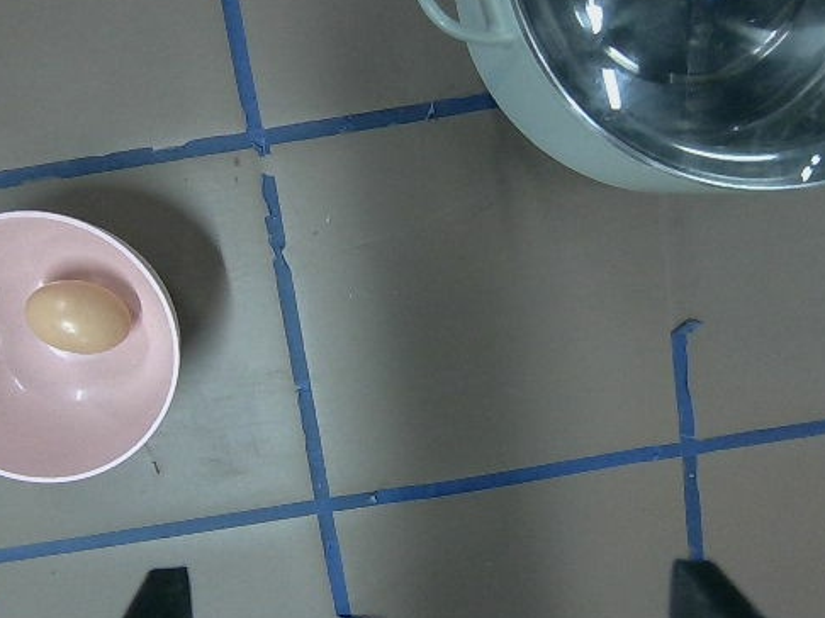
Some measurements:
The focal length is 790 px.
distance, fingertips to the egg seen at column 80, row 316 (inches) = 13.5
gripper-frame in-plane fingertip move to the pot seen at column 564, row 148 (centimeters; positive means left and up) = (-8.4, 10.8)
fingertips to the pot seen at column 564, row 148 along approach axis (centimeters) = 23.1
